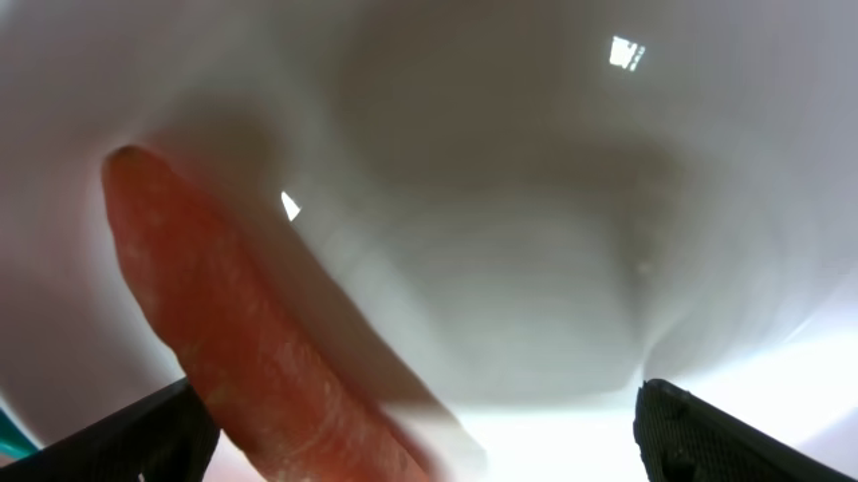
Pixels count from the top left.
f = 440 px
To line the gripper up with the plate located at column 538, row 201, it needs to move 2 cm to the right.
To point right at the carrot located at column 241, row 350, I need to shift 3 cm to the left and 2 cm up.
In camera coordinates, the plate located at column 538, row 201 has a depth of 8 cm.
For the jaws to point directly at the plate located at column 538, row 201, the camera frame direction is up.
